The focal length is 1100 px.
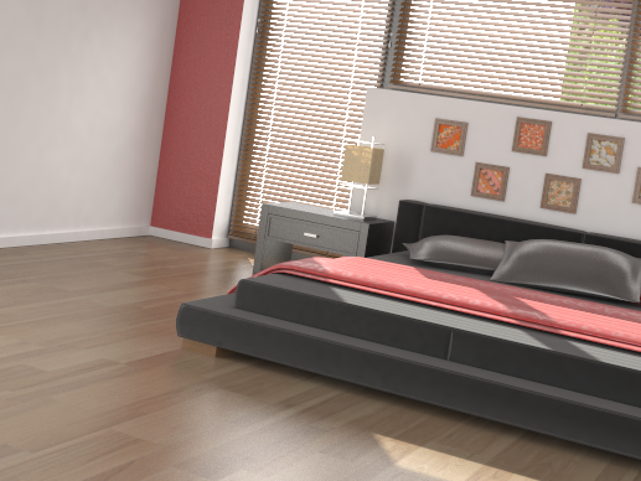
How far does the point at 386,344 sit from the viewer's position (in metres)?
4.26

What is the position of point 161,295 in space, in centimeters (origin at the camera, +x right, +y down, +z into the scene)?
(-80, 28, 552)

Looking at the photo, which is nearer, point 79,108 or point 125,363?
point 125,363

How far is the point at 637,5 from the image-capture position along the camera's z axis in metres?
6.28

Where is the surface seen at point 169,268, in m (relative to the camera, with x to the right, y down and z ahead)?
(-0.87, 0.16, 6.34)

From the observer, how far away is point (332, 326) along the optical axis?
4.35m

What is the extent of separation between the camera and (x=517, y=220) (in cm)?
620

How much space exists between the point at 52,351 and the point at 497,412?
5.44 feet

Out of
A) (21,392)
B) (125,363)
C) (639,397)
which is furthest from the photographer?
(125,363)

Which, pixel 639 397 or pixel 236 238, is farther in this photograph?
pixel 236 238

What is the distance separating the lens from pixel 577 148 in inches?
244

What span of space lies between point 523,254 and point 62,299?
7.47 feet

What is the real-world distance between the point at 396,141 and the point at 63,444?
152 inches

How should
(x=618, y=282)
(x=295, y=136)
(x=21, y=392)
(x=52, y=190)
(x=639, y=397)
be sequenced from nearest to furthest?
(x=21, y=392), (x=639, y=397), (x=618, y=282), (x=52, y=190), (x=295, y=136)

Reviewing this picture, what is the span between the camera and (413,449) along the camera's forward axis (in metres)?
3.63

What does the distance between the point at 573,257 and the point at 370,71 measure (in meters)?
2.12

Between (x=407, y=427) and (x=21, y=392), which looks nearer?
(x=21, y=392)

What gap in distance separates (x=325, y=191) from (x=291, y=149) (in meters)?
0.37

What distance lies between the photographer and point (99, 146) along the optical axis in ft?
22.5

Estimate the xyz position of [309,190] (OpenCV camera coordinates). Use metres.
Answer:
(-0.07, -0.33, 7.22)

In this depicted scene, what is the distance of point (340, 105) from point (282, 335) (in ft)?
10.2

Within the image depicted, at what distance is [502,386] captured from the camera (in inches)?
154

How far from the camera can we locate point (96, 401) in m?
3.62
